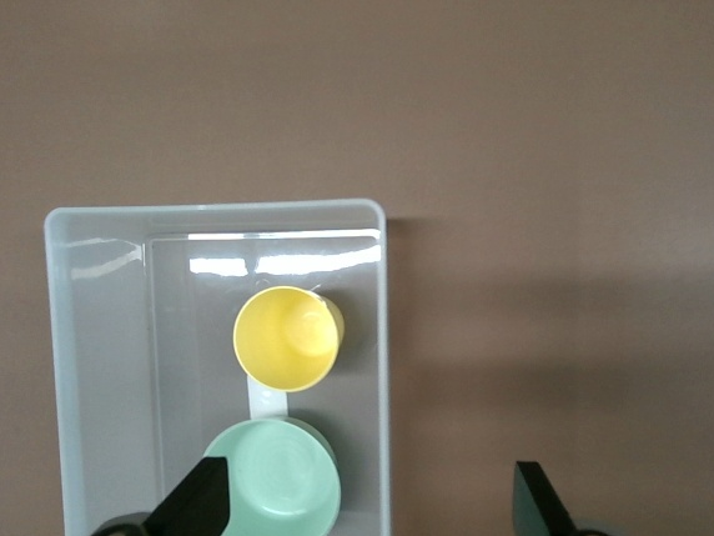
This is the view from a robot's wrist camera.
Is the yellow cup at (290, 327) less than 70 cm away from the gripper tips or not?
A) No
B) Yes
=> B)
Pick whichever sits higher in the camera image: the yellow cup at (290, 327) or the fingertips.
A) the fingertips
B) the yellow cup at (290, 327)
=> B)
